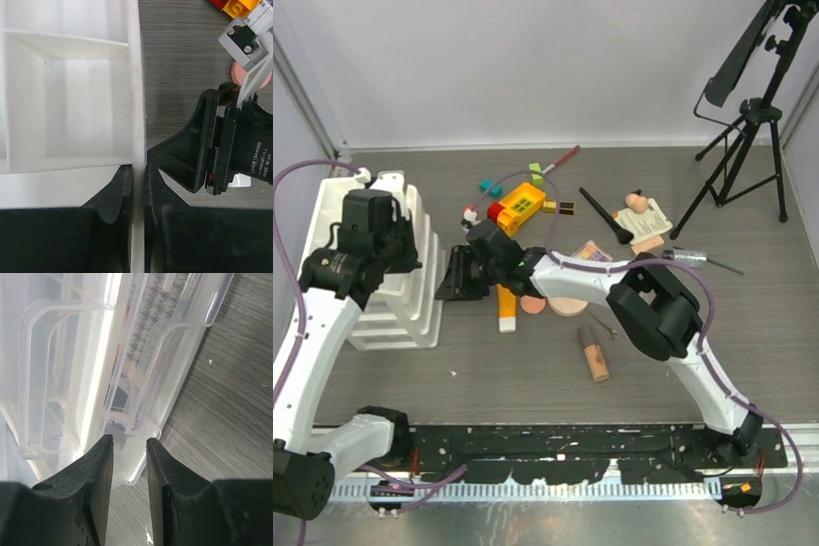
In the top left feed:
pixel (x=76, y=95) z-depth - 19.0 cm
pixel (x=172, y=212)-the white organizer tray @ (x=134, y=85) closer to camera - pixel (x=172, y=212)
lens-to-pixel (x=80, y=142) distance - 19.0 cm
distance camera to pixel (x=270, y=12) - 16.9 cm
